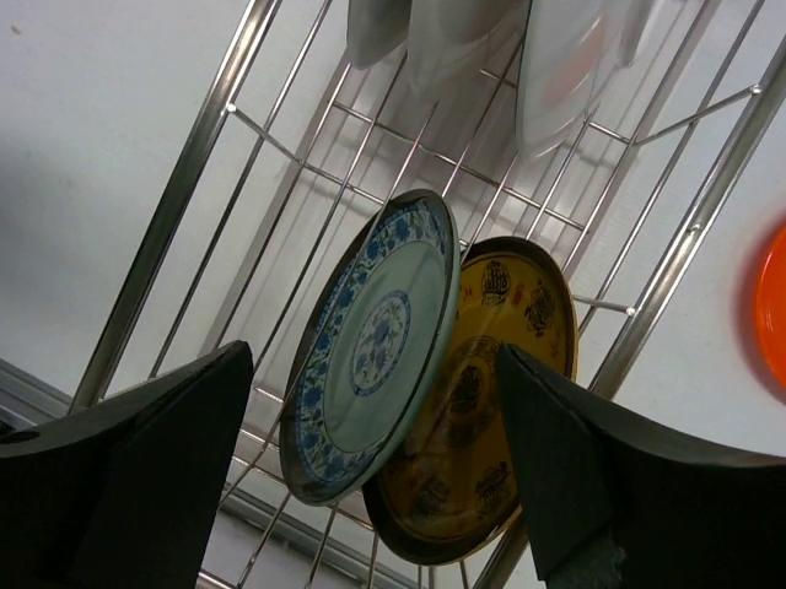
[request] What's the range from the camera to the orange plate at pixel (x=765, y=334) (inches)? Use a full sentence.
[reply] The depth of the orange plate at pixel (x=765, y=334) is 11.8 inches.
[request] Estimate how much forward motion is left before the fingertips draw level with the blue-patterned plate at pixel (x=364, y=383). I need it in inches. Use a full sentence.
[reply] The gripper's remaining advance to be level with the blue-patterned plate at pixel (x=364, y=383) is 1.4 inches.
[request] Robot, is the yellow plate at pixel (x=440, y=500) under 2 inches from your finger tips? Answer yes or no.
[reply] no
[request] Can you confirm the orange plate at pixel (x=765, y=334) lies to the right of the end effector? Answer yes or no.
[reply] yes
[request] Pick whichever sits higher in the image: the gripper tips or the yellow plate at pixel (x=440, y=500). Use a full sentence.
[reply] The gripper tips are higher in the image.
